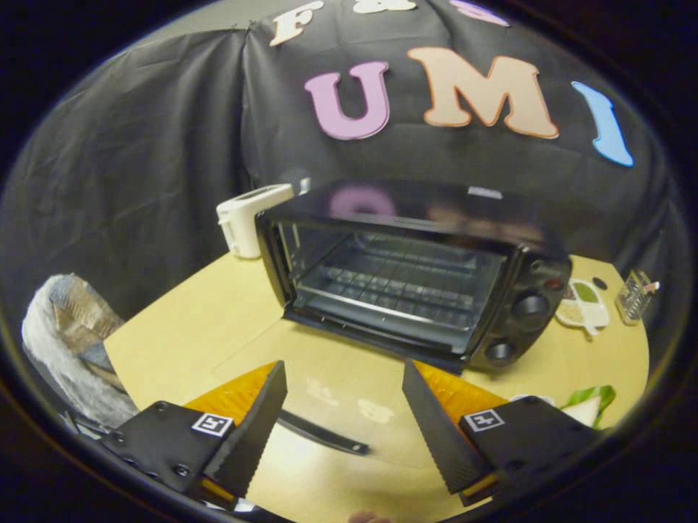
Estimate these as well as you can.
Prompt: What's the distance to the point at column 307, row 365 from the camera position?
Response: 271mm

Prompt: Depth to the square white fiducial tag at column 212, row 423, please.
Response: 55mm

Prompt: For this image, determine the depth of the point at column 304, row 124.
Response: 663mm

